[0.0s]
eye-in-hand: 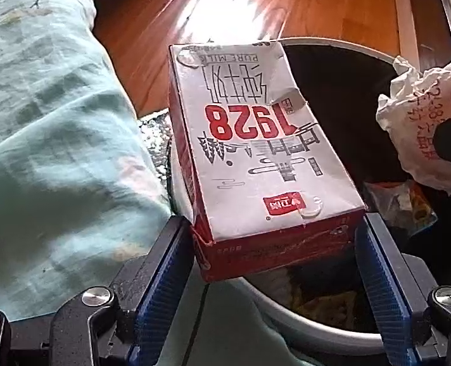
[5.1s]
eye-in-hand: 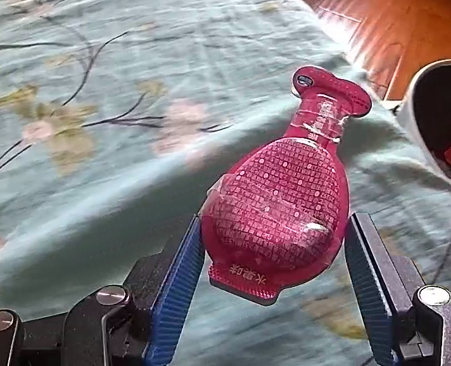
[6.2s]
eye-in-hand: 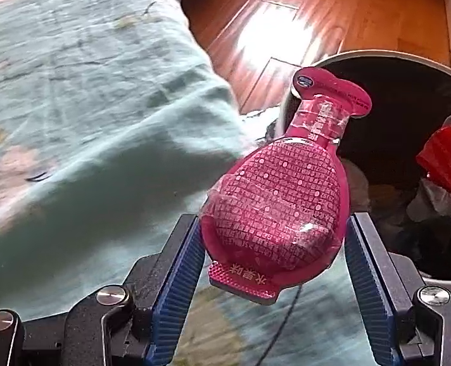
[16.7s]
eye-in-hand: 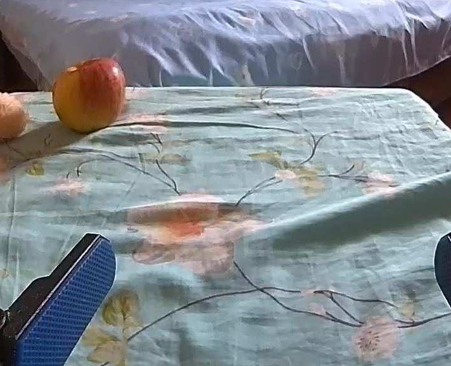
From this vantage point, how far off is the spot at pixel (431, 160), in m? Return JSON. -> {"result_m": 0.368}
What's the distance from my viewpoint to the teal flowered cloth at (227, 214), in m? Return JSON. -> {"result_m": 0.321}
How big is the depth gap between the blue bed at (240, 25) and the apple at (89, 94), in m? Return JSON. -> {"result_m": 0.298}
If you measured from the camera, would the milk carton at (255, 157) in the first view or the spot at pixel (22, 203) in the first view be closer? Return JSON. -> {"result": "milk carton at (255, 157) in the first view"}
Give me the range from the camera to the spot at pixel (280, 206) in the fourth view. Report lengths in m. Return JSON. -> {"result_m": 0.325}
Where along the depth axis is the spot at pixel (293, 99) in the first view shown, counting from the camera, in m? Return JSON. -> {"result_m": 0.133}
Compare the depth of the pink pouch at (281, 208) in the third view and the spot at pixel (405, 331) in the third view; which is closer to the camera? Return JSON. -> {"result": "spot at pixel (405, 331) in the third view"}
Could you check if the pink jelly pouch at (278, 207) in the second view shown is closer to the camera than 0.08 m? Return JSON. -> {"result": false}
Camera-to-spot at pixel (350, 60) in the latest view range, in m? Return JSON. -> {"result_m": 0.879}
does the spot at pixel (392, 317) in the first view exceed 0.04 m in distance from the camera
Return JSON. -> {"result": true}
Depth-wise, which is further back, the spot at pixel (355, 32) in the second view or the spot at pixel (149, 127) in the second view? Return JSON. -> {"result": "spot at pixel (355, 32) in the second view"}
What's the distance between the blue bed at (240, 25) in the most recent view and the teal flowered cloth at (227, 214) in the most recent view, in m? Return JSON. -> {"result_m": 0.515}
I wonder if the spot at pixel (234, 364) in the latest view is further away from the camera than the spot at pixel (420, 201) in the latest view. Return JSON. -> {"result": false}
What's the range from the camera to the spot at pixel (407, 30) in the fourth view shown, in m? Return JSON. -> {"result_m": 1.020}
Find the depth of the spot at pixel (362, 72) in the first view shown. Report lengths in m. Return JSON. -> {"result_m": 0.265}
